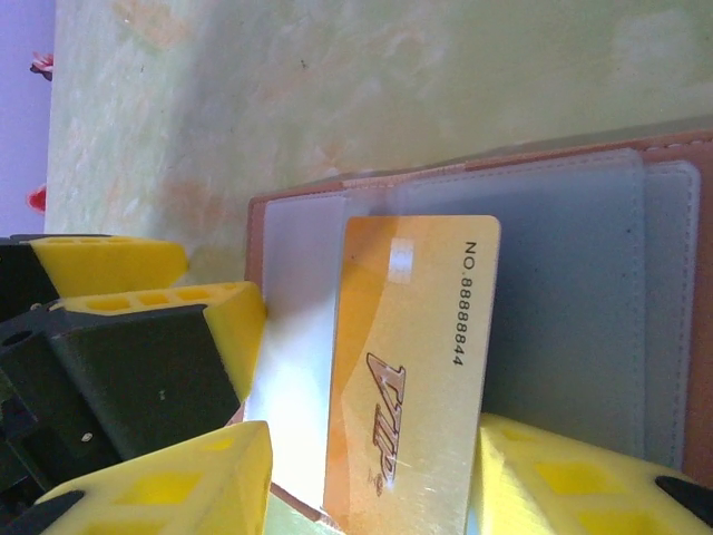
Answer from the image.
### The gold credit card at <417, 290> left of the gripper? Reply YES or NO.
NO

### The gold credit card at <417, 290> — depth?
Approx. 0.093 meters

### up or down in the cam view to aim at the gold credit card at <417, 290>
Up

